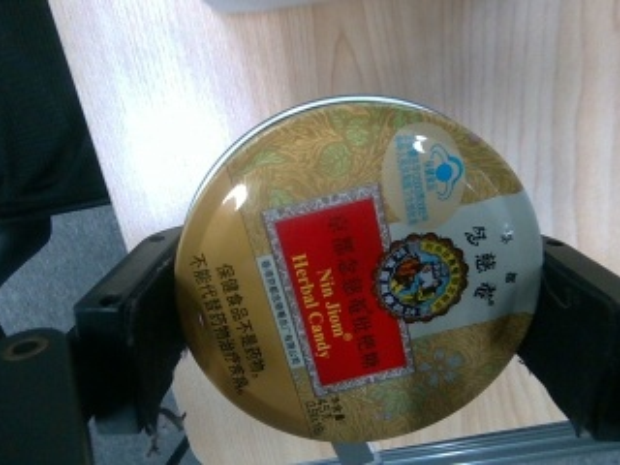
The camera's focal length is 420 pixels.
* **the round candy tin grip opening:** 2.6in
